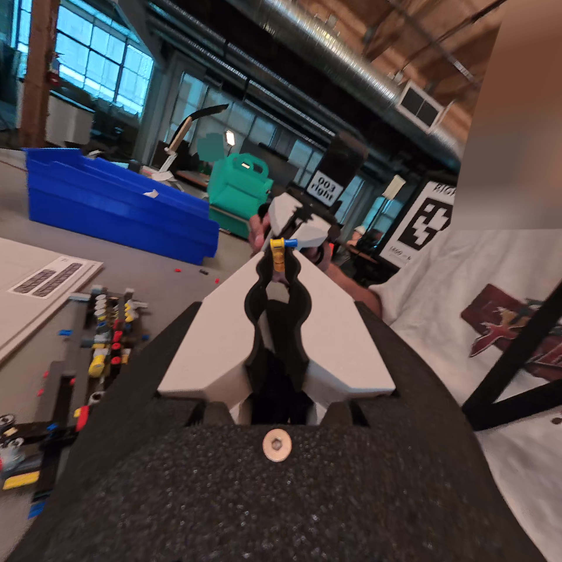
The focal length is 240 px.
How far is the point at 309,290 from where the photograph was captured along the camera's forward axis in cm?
10.3

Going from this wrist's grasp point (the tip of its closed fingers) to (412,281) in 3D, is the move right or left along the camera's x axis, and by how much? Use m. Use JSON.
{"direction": "right", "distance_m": 0.214}

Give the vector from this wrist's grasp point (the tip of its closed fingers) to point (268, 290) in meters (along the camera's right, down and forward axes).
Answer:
(-0.028, 0.037, 0.387)

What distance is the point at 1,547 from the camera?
109 millimetres

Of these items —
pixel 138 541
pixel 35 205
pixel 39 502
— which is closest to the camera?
pixel 138 541

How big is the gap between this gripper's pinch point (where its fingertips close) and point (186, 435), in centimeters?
11.4

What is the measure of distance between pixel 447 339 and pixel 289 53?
18.620 ft

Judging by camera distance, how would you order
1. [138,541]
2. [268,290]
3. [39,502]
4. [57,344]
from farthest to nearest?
[268,290] → [57,344] → [39,502] → [138,541]

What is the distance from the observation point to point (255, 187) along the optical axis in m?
1.30

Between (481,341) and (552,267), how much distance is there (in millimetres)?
95

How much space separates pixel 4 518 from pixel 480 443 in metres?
0.34

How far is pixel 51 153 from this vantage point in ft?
1.28

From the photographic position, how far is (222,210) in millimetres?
1301

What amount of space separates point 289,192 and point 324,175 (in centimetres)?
5.4

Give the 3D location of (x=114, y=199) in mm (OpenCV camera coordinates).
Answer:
(-271, -132, 382)

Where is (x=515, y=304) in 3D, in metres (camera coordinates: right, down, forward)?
(0.240, 0.024, 0.242)

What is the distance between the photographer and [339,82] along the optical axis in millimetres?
3264

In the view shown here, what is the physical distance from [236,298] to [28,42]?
4.86m

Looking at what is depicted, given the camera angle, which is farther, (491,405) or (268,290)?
(268,290)

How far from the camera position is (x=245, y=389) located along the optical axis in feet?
0.23

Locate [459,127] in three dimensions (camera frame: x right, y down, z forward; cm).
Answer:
(306.9, -263.1, 404.9)

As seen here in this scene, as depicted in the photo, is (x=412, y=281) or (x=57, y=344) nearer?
(x=57, y=344)

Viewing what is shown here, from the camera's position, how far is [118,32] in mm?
4882

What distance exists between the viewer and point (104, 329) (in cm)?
20.9

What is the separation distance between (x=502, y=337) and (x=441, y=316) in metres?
0.07

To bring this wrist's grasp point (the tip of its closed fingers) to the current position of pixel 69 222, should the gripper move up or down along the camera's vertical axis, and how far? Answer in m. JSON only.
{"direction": "up", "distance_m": 0.081}

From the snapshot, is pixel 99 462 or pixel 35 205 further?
pixel 35 205
